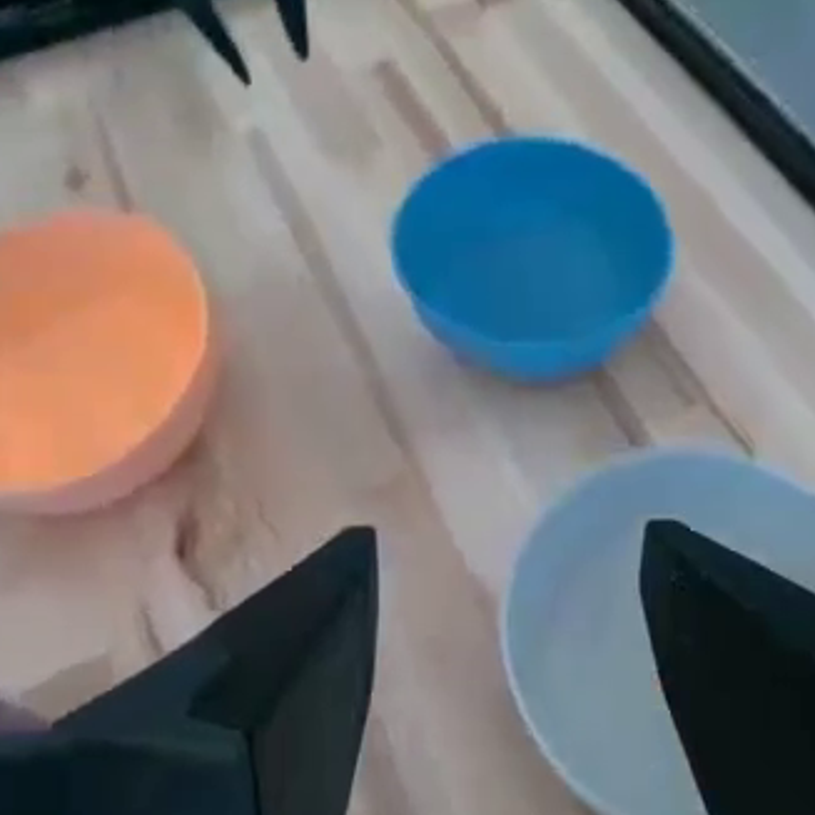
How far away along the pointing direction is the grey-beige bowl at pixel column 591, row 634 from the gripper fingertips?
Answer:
23.9cm
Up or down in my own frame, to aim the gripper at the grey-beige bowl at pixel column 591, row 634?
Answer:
down
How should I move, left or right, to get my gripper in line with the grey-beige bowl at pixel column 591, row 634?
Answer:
right
